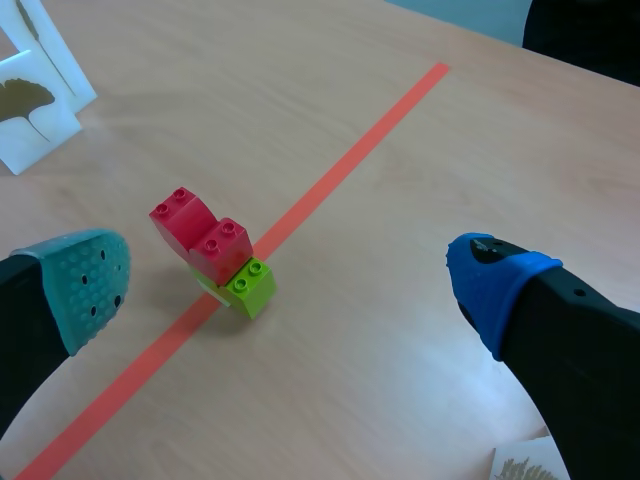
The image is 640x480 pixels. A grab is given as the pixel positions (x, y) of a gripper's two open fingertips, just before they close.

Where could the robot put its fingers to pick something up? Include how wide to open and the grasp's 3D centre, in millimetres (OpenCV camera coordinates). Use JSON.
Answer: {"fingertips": [[164, 272], [254, 220]], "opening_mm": 74, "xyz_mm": [-84, 6, 285]}

